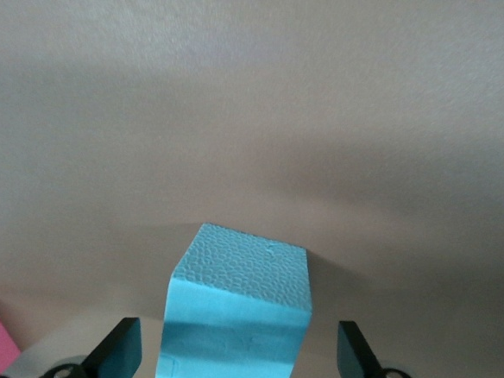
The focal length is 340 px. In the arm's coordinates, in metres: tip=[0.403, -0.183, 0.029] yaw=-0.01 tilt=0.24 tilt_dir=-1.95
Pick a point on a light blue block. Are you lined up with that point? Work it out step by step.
Light blue block: pixel (236, 320)
Where the gripper would land: (239, 337)
Gap right in the image ≈ 0.003 m
Gap up in the image ≈ 0.025 m
Image right, in the arm's axes = (cos(yaw), sin(yaw)) = (cos(-0.01), sin(-0.01)) = (1.000, -0.010)
Image up, in the arm's axes = (-sin(yaw), cos(yaw)) = (0.010, 1.000)
Move = gap right · image right + gap up · image up = 0.003 · (1.000, -0.010) + 0.025 · (0.010, 1.000) = (0.003, 0.025) m
Target = tip + move = (0.403, -0.183) + (0.003, 0.025) = (0.406, -0.158) m
Distance to move = √(0.003² + 0.025²) = 0.025 m
Lined up (within 0.02 m)? 0.025 ≥ 0.02, so no
